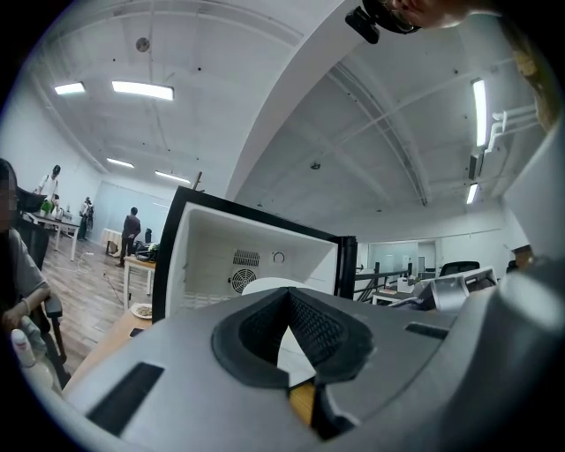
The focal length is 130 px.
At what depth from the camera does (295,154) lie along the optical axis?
2.768 m

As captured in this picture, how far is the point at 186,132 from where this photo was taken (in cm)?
235.5

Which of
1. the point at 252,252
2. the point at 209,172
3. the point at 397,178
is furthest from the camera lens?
the point at 209,172

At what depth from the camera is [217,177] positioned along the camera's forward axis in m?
4.133

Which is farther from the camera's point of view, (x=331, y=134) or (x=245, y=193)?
(x=245, y=193)

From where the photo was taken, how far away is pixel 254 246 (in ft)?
1.427

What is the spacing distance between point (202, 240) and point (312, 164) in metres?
2.435

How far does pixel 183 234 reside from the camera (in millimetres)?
179

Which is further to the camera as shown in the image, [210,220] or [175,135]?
[175,135]

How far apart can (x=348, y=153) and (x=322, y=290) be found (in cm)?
304.3

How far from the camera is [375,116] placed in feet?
4.800

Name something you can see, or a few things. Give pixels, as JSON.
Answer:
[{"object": "plate", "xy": [265, 288]}]

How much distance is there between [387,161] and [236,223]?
3.557 meters

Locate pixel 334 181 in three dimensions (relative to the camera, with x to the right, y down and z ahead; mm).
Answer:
(1382, -1179, 3443)

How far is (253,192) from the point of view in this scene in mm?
4420

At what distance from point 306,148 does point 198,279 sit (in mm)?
2974

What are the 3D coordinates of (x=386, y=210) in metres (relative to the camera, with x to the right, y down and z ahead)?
(3.751, -0.502, 4.176)

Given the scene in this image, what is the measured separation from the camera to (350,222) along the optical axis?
503.1cm
